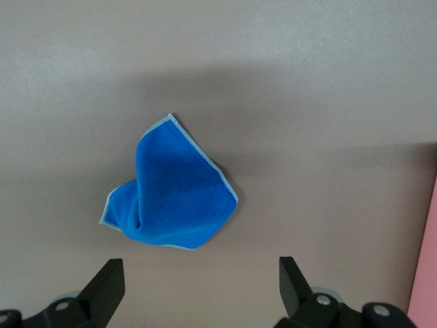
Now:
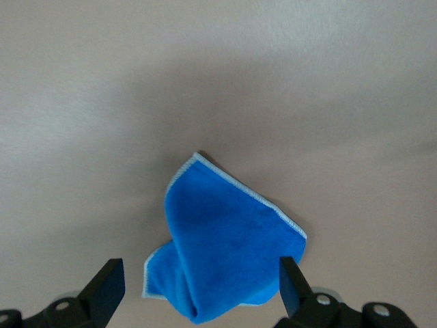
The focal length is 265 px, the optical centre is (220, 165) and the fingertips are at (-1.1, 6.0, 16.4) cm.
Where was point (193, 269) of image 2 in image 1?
[145, 195]
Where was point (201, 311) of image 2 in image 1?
[143, 224]
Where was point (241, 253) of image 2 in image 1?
[184, 195]
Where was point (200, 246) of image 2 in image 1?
[155, 181]
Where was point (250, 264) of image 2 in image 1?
[189, 204]
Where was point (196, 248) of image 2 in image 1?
[152, 182]
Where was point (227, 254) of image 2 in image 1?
[174, 193]
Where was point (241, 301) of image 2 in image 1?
[175, 229]
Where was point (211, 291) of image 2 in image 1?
[154, 213]
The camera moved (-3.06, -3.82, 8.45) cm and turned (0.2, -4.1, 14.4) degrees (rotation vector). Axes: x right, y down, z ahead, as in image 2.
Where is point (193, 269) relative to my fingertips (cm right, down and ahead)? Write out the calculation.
Match in image 1: (145, 195)
Lens distortion: small
Corrected for the turn = (145, 195) rotated by (-0.2, 4.1, -14.4) degrees = (175, 211)
Parallax in y = 211 - 269 = -58 px
Pixels from centre = 211 - 165 = 46 px
Depth = (focal length * move down - pixels from centre * move ahead) / parallax = (265 * (-3.82) - 46 * 8.45) / (-58) = (-1012.3 - 388.7) / (-58) = -1401 / (-58) = 24.2 cm
Right of the camera: about -2.4 cm
Down from the camera: about 9.6 cm
From the fingertips = (right, down, depth) - fingertips = (-2.4, 9.6, 24.2) - (-1.1, 6.0, 16.4) = (-1.3, 3.6, 7.8) cm
If I closed now, would that point be between the fingertips? no
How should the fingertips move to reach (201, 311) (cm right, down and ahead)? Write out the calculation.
Match in image 1: (143, 224)
Lens distortion: small
Corrected for the turn = (143, 224) rotated by (-0.2, 4.1, -14.4) degrees = (180, 239)
Parallax in y = 239 - 311 = -72 px
Pixels from centre = 239 - 165 = 74 px
Depth = (focal length * move down - pixels from centre * move ahead) / parallax = (265 * (-3.82) - 74 * 8.45) / (-72) = (-1012.3 - 625.3) / (-72) = -1637.6 / (-72) = 22.7 cm
Right of the camera = (x - centre x) * depth / focal length = (201 - 220) * 22.7 / 265 = -1.6 cm
Down from the camera = (y - centre y) * depth / focal length = (311 - 165) * 22.7 / 265 = 12.5 cm
From the fingertips = (right, down, depth) - fingertips = (-1.6, 12.5, 22.7) - (-1.1, 6.0, 16.4) = (-0.5, 6.5, 6.3) cm
If I closed now, would that point be between the fingertips? no
